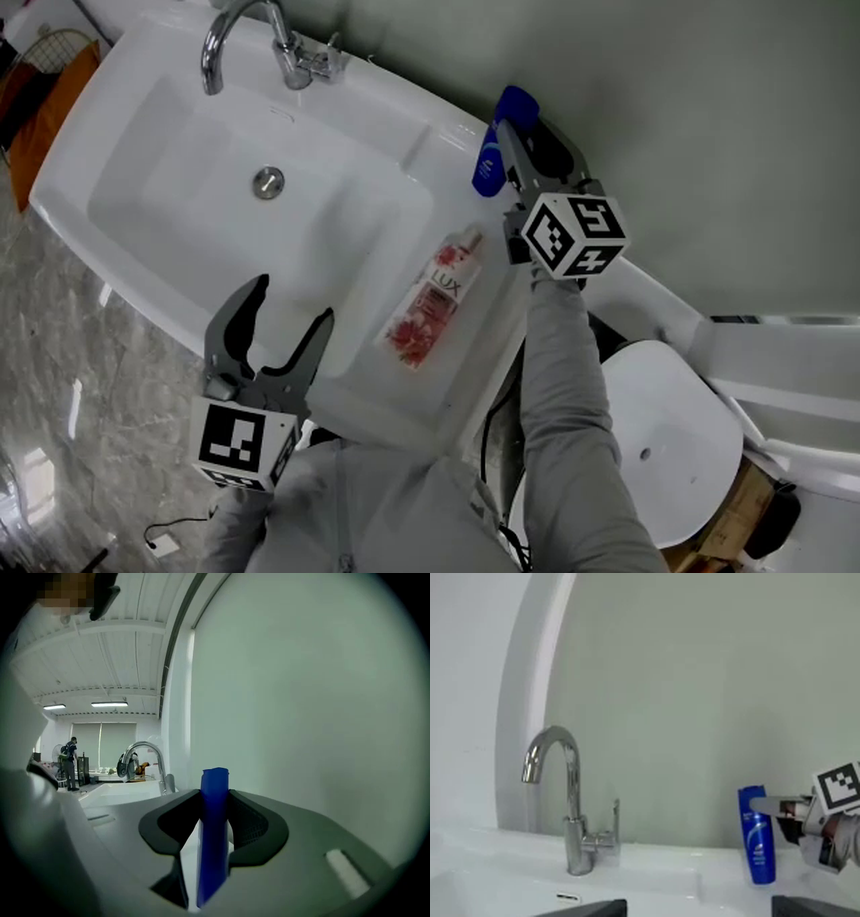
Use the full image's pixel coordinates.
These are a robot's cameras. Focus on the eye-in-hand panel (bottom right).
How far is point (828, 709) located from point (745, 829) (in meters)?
0.438

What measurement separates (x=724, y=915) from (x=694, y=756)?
1.224ft

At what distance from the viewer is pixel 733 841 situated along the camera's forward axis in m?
0.493

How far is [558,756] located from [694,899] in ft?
1.689

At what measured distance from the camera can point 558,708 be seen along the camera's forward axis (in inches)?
25.57

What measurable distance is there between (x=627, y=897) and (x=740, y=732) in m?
0.450

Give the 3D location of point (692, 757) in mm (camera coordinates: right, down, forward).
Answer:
(119, 29, 544)

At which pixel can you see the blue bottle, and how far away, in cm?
(757, 837), 30.1 cm

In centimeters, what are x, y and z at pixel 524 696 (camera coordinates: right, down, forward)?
(-32.8, -13.9, 59.7)

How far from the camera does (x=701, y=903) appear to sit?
0.282m

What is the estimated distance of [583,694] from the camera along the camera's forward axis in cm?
63.4

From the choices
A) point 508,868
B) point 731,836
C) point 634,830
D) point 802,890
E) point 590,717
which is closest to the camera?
point 802,890

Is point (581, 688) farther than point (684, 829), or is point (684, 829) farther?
point (581, 688)

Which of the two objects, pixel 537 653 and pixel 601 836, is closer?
pixel 601 836

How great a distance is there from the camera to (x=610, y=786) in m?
0.587

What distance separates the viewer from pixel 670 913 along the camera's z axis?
0.286 metres

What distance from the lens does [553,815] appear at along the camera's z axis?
2.022ft

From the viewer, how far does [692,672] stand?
0.568 meters
